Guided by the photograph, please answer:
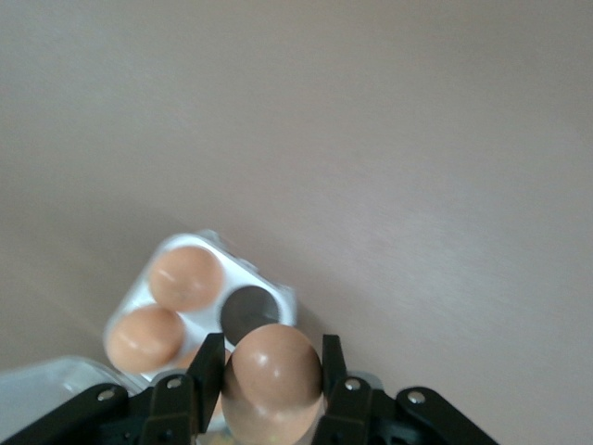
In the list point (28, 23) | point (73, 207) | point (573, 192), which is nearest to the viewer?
point (573, 192)

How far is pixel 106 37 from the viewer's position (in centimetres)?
30.3

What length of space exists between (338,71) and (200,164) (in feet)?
0.429

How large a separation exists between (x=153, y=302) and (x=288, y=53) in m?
0.216

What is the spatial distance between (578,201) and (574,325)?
0.087 metres

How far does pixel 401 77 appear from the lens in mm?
276

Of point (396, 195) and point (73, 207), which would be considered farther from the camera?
point (73, 207)

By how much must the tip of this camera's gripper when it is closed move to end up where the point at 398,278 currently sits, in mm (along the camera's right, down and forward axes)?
(83, -20, 94)

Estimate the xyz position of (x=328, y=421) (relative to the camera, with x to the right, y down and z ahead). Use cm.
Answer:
(0.8, 5.1, 9.3)

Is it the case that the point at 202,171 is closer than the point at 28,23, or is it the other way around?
the point at 202,171

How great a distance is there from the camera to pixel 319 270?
264 millimetres

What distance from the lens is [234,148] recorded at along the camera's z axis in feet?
0.923

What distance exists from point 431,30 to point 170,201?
9.64 inches

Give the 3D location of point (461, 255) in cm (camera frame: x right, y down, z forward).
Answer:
(11.7, 2.3, 25.6)

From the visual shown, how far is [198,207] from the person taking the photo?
278mm

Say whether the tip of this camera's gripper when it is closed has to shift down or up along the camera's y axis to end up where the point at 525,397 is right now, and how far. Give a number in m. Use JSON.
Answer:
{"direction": "down", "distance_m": 0.058}

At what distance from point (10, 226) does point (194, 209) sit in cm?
15.6

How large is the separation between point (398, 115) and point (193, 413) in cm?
24.2

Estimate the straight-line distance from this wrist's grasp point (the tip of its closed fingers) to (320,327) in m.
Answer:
0.100

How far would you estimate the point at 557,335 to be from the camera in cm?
24.4

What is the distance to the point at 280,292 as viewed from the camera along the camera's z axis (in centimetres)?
25.1

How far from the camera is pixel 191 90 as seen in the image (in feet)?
0.953

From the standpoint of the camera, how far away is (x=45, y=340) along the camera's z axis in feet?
0.908

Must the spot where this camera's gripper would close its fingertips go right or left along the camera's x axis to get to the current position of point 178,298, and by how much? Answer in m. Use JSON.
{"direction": "left", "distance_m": 0.065}

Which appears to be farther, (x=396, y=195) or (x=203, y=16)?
(x=203, y=16)

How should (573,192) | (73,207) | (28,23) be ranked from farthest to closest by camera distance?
(28,23) → (73,207) → (573,192)

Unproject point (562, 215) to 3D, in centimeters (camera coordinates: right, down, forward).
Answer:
(18.8, -0.6, 25.3)
